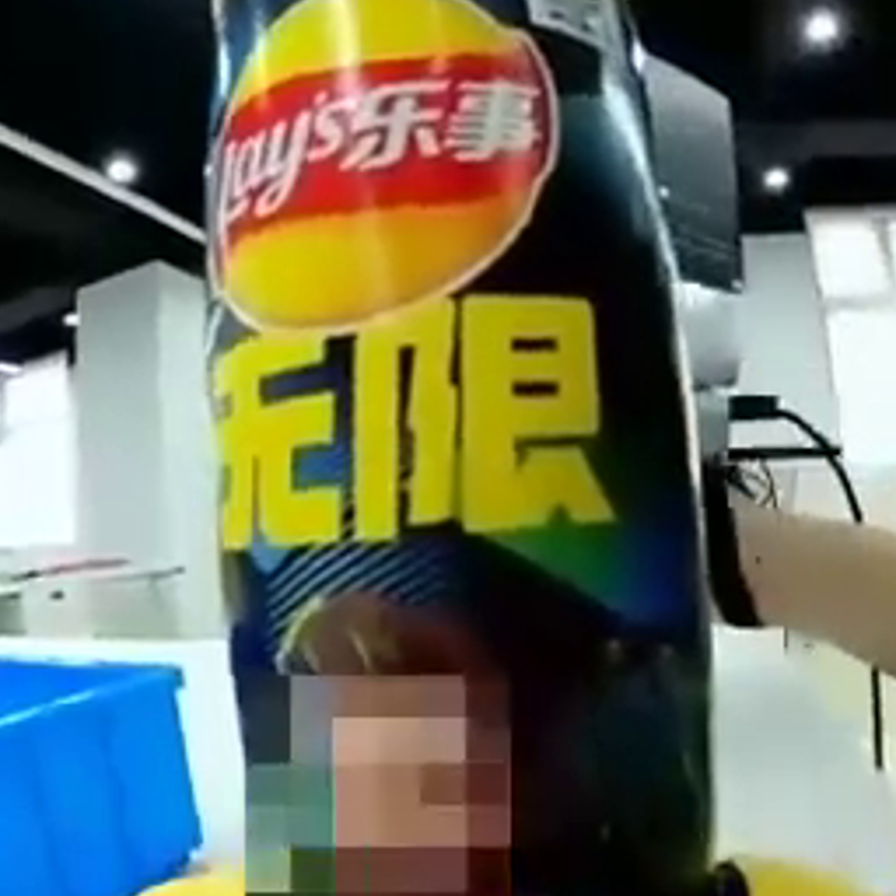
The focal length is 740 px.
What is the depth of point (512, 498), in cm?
6.8
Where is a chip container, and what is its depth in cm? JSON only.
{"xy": [460, 544], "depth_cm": 6.7}
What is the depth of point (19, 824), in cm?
16.2
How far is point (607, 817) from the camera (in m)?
0.070
